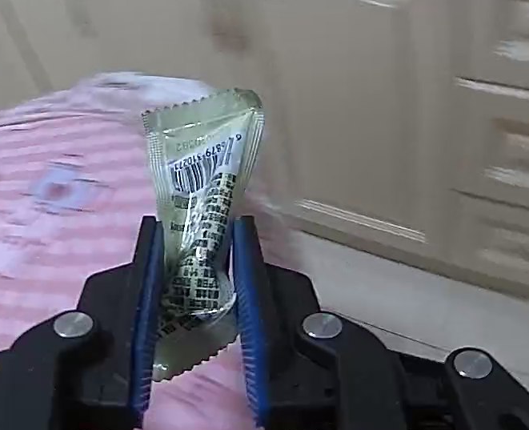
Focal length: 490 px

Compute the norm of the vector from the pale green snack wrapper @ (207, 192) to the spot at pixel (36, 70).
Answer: 1449 mm
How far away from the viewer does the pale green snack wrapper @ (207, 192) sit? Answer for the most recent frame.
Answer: 134 mm
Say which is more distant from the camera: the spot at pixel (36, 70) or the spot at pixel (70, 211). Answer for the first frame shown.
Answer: the spot at pixel (36, 70)
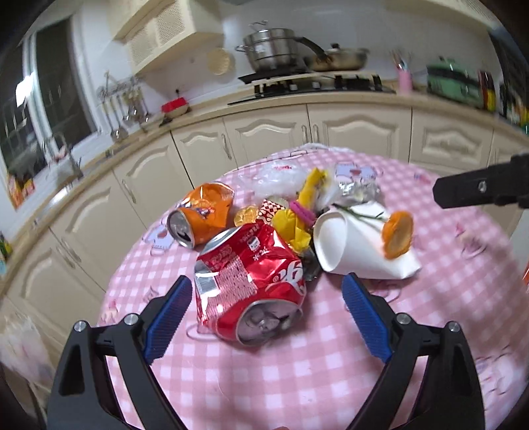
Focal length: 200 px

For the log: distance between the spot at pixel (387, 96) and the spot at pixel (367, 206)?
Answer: 615 mm
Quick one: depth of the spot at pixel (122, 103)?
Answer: 1100 mm
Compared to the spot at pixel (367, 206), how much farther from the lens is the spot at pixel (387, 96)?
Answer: 319 mm
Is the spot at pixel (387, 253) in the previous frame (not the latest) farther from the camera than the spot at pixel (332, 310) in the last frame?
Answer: yes
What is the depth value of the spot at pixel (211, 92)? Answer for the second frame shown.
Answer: 1349 mm
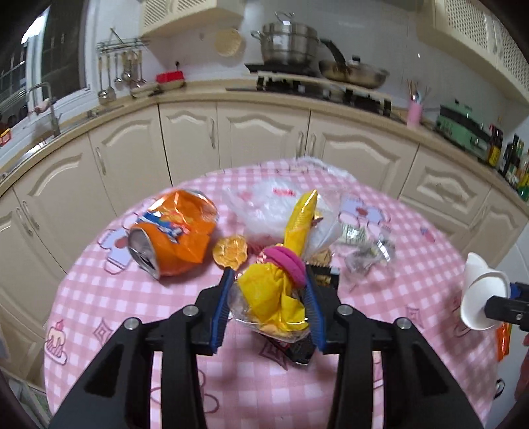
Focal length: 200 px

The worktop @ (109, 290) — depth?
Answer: 157 mm
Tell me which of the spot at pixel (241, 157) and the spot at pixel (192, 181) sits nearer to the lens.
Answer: the spot at pixel (192, 181)
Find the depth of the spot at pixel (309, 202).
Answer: 139 mm
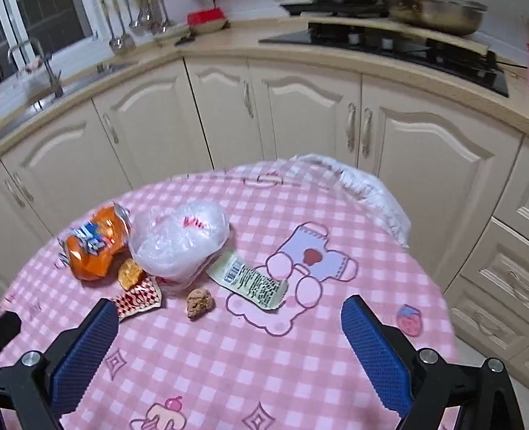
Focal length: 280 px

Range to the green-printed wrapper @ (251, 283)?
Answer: 263 mm
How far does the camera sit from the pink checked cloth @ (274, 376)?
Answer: 199 mm
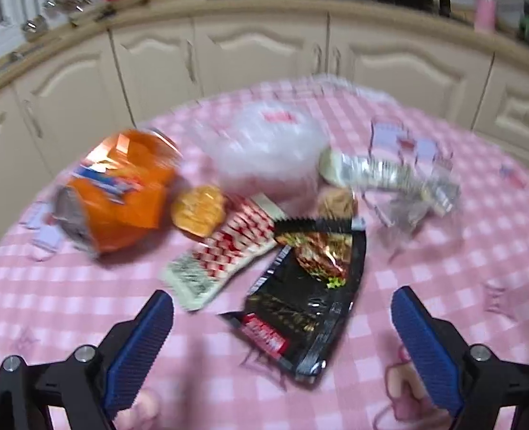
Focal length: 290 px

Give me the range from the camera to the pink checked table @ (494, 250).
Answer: 161 mm
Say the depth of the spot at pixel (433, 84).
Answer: 574 mm
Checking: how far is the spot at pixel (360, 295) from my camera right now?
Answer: 153 mm
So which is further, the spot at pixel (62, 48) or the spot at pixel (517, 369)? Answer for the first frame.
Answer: the spot at pixel (62, 48)
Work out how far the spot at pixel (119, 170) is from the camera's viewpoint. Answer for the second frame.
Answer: 798 mm
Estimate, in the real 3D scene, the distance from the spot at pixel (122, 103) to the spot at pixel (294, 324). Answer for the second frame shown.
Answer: 1813 mm
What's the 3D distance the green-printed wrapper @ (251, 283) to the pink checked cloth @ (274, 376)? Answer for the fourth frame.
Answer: 93 mm
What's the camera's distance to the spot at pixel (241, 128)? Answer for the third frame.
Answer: 789 mm
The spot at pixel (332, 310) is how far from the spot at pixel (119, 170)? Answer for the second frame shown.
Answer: 1069 mm
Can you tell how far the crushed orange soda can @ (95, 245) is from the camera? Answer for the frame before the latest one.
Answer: 295 mm
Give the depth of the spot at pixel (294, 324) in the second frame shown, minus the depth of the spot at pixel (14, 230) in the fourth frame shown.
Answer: -640 mm
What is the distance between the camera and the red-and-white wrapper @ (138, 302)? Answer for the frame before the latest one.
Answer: 254 mm
